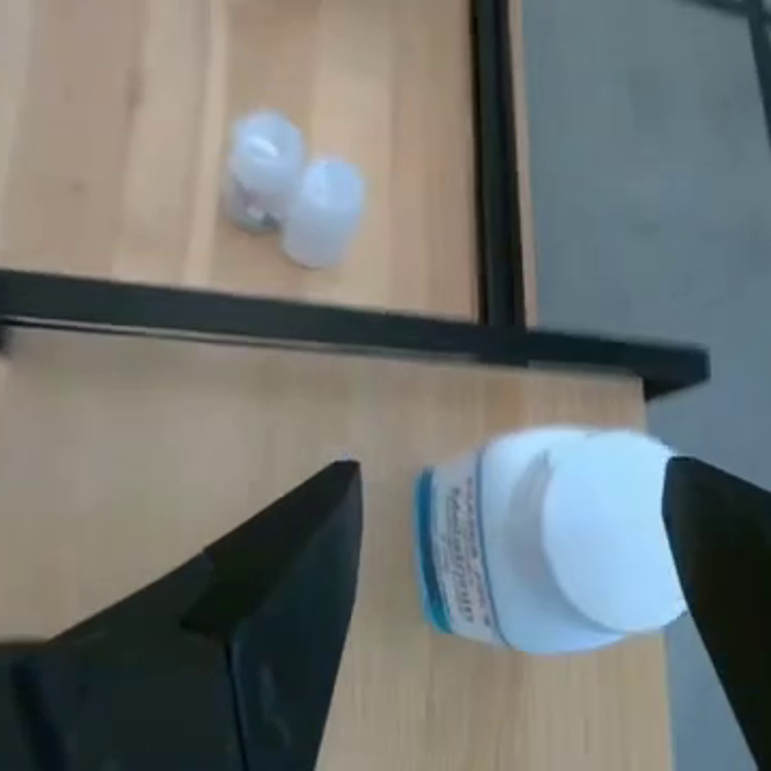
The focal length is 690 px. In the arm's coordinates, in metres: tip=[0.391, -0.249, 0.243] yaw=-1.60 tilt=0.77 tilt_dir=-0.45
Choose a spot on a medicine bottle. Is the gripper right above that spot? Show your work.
Medicine bottle: pixel (545, 562)
Spot straight below the gripper: (280, 577)
Gap right in the picture ≈ 0.016 m
Gap up in the picture ≈ -0.009 m (as if seen from straight overhead; perspective puts the point's pixel above the landing spot)
Picture right, in the arm's axes = (cos(yaw), sin(yaw)) = (cos(-1.60), sin(-1.60)) = (-0.029, -1.000)
Picture up, in the arm's axes = (-sin(yaw), cos(yaw)) = (1.000, -0.029)
Move = gap right × picture right + gap up × picture up = 0.016 × (-0.029, -1.000) + (-0.009) × (1.000, -0.029) = (-0.009, -0.016) m
Goal = tip + move = (0.391, -0.249) + (-0.009, -0.016) = (0.382, -0.265) m
Distance to move = √((-0.009)² + (-0.016)²) = 0.018 m
Lined up (within 0.02 m)? 0.018 < 0.02, so yes
